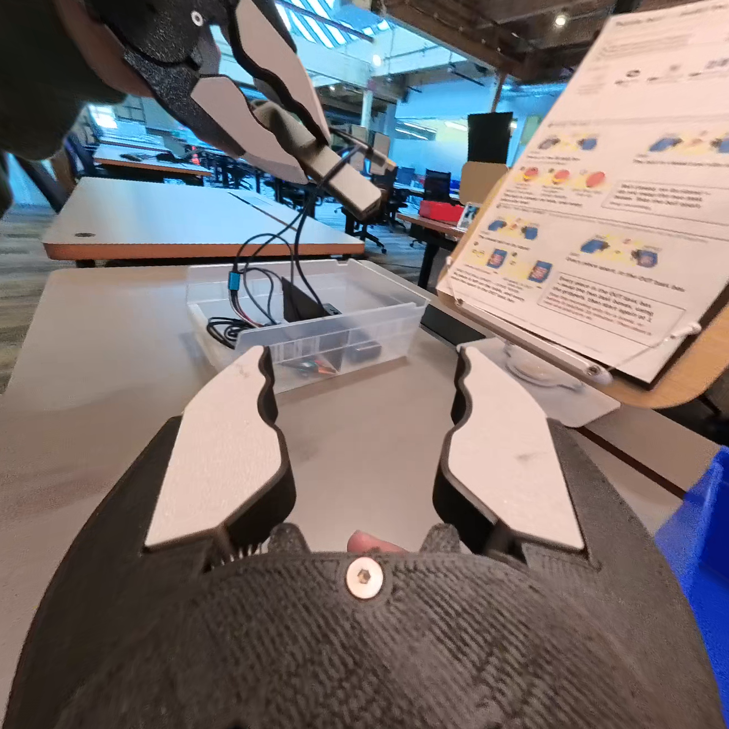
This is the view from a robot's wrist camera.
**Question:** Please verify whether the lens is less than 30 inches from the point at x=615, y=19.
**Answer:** Yes.

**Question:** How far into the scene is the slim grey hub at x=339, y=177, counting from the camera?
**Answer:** Around 24.2 centimetres.

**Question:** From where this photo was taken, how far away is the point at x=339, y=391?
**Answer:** Around 40.7 centimetres.

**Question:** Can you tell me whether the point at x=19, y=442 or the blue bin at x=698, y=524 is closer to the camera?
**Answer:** The blue bin at x=698, y=524.

